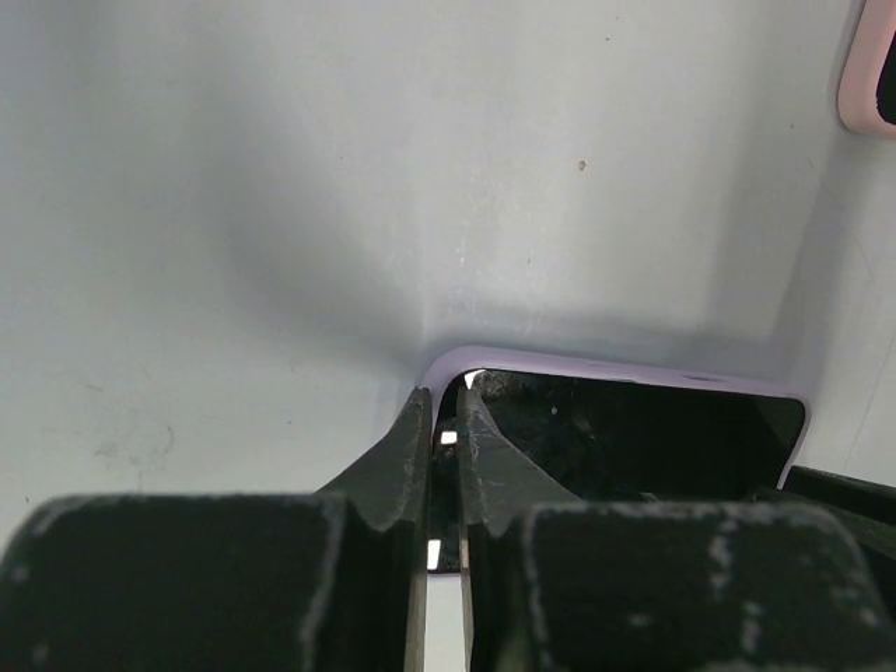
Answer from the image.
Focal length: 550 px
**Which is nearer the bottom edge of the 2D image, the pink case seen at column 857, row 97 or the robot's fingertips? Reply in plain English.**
The robot's fingertips are nearer the bottom of the 2D image than the pink case seen at column 857, row 97.

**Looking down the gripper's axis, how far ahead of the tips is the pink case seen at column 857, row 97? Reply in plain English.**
Projected onto the approach axis, the distance from the fingertips to the pink case seen at column 857, row 97 comes to 7.1 cm.

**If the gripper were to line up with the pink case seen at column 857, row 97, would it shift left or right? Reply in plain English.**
Compared with the jaws, the pink case seen at column 857, row 97 is off to the right.

